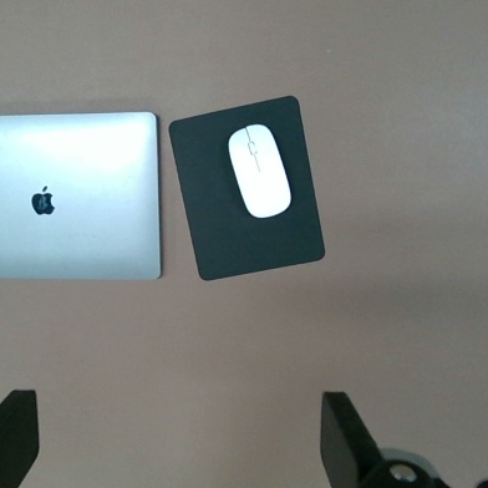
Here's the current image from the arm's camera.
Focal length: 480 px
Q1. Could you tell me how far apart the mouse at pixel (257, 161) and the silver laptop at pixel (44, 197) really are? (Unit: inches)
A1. 11 inches.

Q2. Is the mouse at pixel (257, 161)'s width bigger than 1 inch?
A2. Yep.

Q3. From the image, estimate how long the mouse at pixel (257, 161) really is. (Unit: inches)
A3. 4 inches.

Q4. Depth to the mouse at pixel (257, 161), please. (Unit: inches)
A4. 23 inches.

